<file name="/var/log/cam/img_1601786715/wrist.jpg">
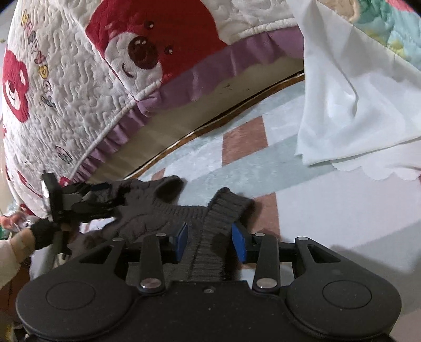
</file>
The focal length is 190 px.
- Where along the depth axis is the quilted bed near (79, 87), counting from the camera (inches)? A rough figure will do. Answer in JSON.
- {"estimate_in": 11}
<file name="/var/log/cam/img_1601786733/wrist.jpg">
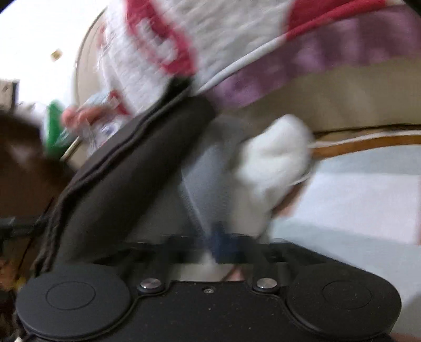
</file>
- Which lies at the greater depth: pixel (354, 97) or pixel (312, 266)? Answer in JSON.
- {"estimate": "pixel (354, 97)"}
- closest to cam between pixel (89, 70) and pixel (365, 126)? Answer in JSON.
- {"estimate": "pixel (365, 126)"}
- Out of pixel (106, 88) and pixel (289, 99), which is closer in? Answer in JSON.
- {"estimate": "pixel (289, 99)"}
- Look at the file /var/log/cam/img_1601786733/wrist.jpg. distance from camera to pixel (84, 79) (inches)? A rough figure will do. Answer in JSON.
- {"estimate_in": 32}
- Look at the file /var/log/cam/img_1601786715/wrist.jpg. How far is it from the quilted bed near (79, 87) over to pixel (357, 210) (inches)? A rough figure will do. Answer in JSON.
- {"estimate_in": 18}
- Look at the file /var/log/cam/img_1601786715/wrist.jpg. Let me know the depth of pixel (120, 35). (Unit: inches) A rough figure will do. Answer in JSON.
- {"estimate_in": 7}
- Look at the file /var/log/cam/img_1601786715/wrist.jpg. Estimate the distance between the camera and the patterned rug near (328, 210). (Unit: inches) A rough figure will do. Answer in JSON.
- {"estimate_in": 5}
